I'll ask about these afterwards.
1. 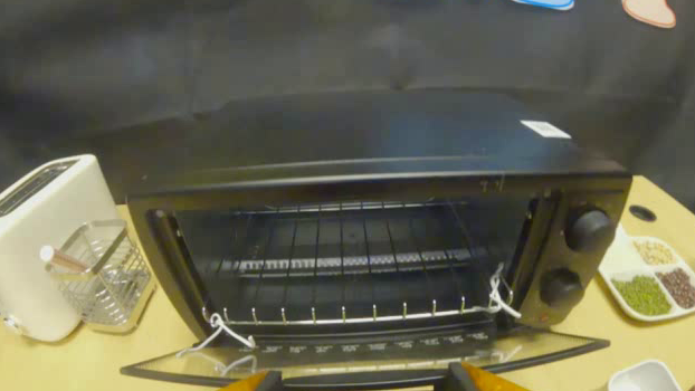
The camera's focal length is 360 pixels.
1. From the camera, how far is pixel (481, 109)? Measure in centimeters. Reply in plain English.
Close to 32.4 centimeters.
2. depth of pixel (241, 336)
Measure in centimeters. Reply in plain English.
It's 30.0 centimeters away.
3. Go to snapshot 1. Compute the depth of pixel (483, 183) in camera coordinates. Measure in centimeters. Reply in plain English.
About 19.7 centimeters.
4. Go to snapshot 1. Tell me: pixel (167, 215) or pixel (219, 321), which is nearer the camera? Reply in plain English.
Pixel (167, 215) is closer.
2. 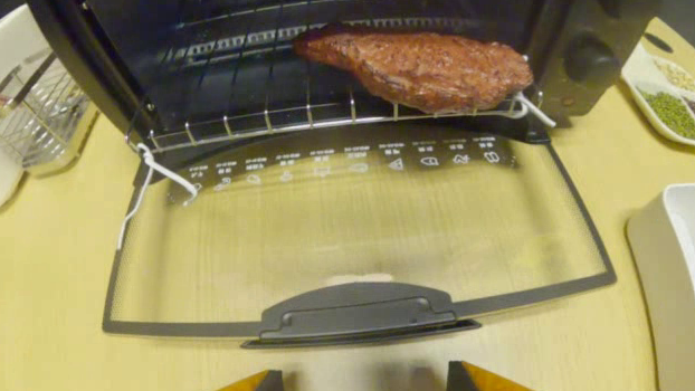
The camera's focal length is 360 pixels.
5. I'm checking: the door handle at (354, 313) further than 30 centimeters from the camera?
No
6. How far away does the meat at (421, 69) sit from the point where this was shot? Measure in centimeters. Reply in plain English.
Its depth is about 17.5 centimeters.
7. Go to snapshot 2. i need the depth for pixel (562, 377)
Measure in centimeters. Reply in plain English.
I'd estimate 15.3 centimeters.
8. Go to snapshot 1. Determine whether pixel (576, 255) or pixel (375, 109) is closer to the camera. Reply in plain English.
Looks like pixel (576, 255).
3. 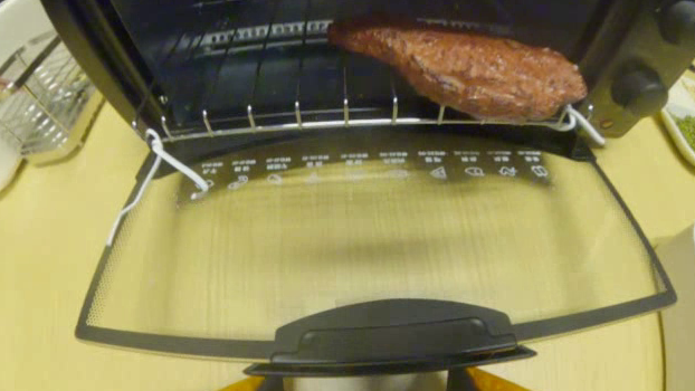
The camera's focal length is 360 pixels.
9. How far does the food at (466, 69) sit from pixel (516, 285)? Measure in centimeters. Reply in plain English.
approx 13.5 centimeters
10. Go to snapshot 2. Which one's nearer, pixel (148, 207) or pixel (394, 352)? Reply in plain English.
Pixel (394, 352), it seems.
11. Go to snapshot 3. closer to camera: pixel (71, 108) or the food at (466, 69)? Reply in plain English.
The food at (466, 69) is the nearer one.
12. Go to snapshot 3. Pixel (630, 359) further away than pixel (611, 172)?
No
